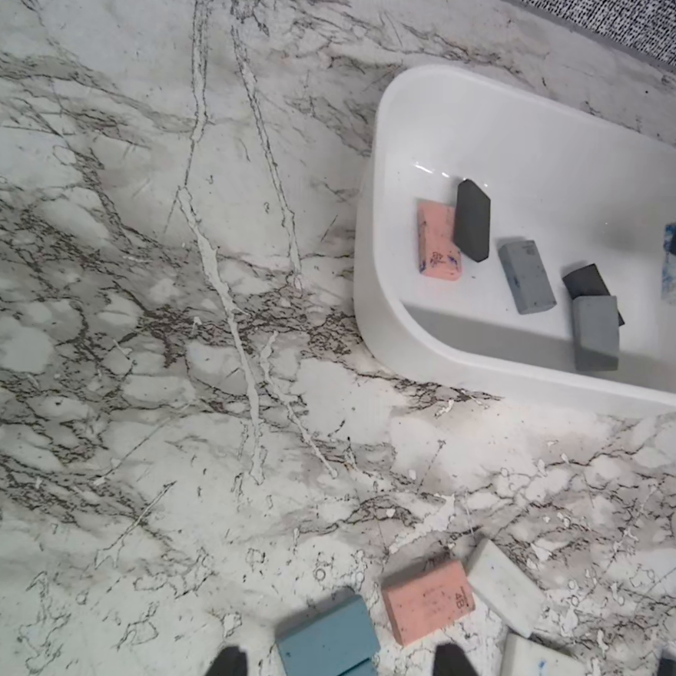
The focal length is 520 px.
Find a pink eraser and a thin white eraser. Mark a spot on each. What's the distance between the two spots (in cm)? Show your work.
Pink eraser: pixel (425, 603), depth ≈ 25.0 cm
Thin white eraser: pixel (502, 584), depth ≈ 26.6 cm
Offset in the image plane ≈ 4.2 cm
Depth offset = 26.6 - 25.0 = 1.6 cm
Straight-line distance = √(offset in the image plane² + depth offset²) = √(4.2² + 1.6²) = 4.5 cm
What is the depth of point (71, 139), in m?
0.266
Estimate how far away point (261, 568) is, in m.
0.240
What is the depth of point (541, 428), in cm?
31.0
